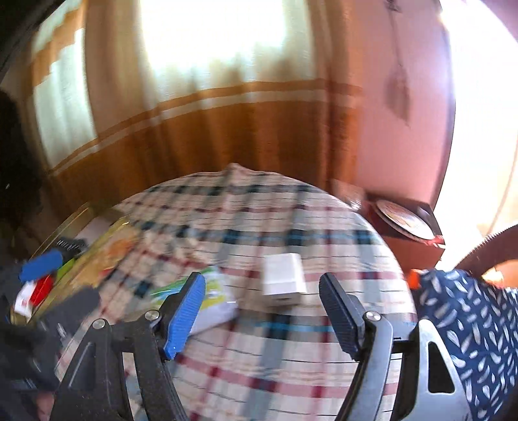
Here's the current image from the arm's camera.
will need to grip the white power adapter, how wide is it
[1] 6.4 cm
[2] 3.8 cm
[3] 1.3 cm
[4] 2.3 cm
[2] 3.8 cm
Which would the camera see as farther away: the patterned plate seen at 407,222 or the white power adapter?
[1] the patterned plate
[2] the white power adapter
[1] the patterned plate
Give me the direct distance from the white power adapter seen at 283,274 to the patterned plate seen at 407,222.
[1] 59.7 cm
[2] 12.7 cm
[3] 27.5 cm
[1] 59.7 cm
